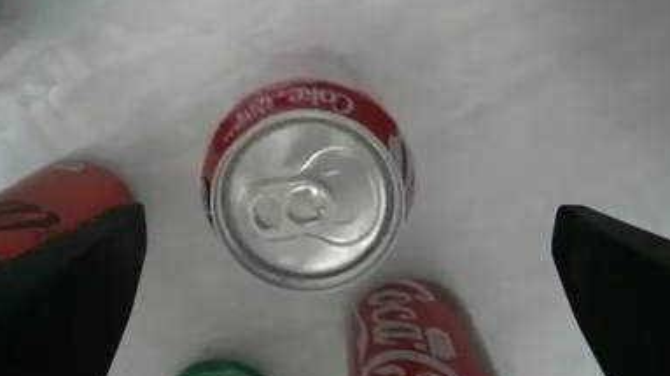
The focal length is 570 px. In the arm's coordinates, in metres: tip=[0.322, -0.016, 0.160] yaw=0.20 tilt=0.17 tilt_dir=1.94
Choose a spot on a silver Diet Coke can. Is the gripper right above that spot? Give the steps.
Silver Diet Coke can: at (305, 163)
Where the gripper would land: (320, 170)
Offset right in the image ≈ -0.005 m
Offset up in the image ≈ 0.003 m
Image right, in the arm's axes = (cos(yaw), sin(yaw)) = (cos(0.20), sin(0.20)) = (0.980, 0.199)
Image up, in the arm's axes = (-sin(yaw), cos(yaw)) = (-0.199, 0.980)
Move = offset right × image right + offset up × image up = -0.005 × (0.980, 0.199) + 0.003 × (-0.199, 0.980) = (-0.005, 0.002) m
Goal = tip + move = (0.322, -0.016) + (-0.005, 0.002) = (0.317, -0.014) m
Distance to move = √((-0.005)² + 0.002²) = 0.005 m
Lined up (within 0.02 m)? 0.005 < 0.02, so yes
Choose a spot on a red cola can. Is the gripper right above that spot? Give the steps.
Red cola can: at (37, 212)
Where the gripper would land: (320, 170)
Offset right in the image ≈ -0.105 m
Offset up in the image ≈ -0.028 m
Image right, in the arm's axes = (cos(yaw), sin(yaw)) = (cos(0.20), sin(0.20)) = (0.980, 0.199)
Image up, in the arm's axes = (-sin(yaw), cos(yaw)) = (-0.199, 0.980)
Move = offset right × image right + offset up × image up = -0.105 × (0.980, 0.199) + (-0.028) × (-0.199, 0.980) = (-0.097, -0.048) m
Goal = tip + move = (0.322, -0.016) + (-0.097, -0.048) = (0.225, -0.064) m
Distance to move = √((-0.097)² + (-0.048)²) = 0.108 m
Lined up (within 0.02 m)? 0.108 ≥ 0.02, so no
